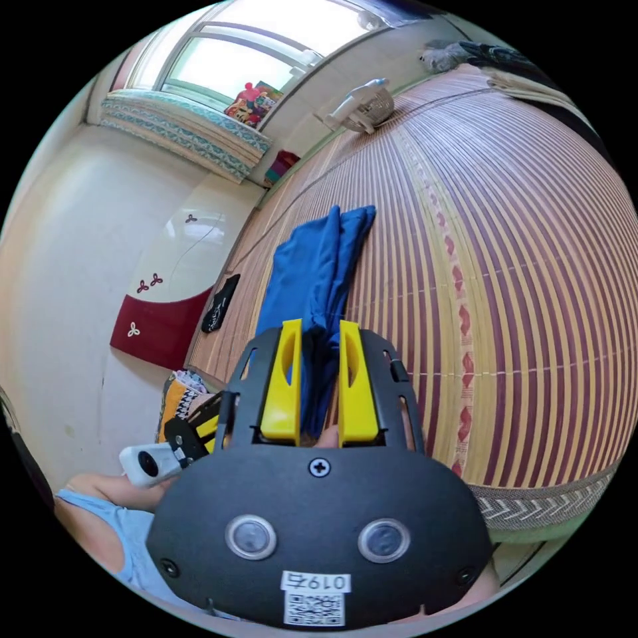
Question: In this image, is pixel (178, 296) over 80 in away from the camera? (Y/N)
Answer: N

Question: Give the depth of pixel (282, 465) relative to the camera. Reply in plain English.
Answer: Looks like 1.7 in.

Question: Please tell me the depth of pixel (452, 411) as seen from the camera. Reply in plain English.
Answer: Estimated at 5.3 in.

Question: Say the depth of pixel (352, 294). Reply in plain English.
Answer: The camera is 11.6 in from pixel (352, 294).

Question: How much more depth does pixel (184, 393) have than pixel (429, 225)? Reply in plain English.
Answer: Roughly 22.8 in farther from the camera.

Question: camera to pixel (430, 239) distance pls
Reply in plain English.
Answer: I'd estimate 8.1 in.

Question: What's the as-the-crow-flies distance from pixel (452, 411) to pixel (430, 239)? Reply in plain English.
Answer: Just about 8.1 in.

